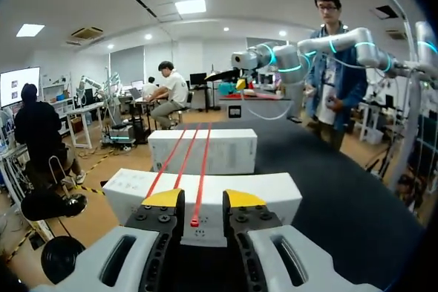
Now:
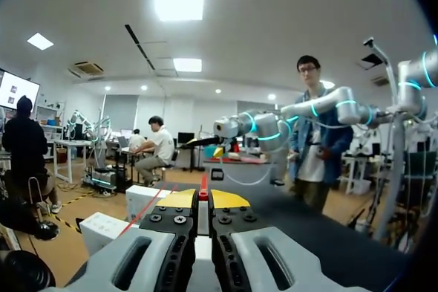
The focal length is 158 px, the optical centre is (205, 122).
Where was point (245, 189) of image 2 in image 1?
[265, 124]
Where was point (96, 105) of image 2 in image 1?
[102, 64]
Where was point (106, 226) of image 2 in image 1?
[133, 183]
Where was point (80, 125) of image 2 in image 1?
[90, 90]
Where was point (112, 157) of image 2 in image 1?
[127, 112]
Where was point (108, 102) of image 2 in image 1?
[114, 59]
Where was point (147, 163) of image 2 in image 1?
[162, 110]
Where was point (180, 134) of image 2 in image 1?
[191, 75]
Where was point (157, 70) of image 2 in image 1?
[159, 17]
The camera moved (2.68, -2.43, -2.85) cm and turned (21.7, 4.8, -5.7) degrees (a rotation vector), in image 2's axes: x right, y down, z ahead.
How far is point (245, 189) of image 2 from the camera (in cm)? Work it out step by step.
Match in image 1: (265, 124)
Lens distortion: too large to triangulate
Depth ≈ 82.1 cm
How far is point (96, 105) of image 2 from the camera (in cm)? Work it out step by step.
Match in image 1: (102, 64)
Lens distortion: too large to triangulate
Depth ≈ 507.4 cm
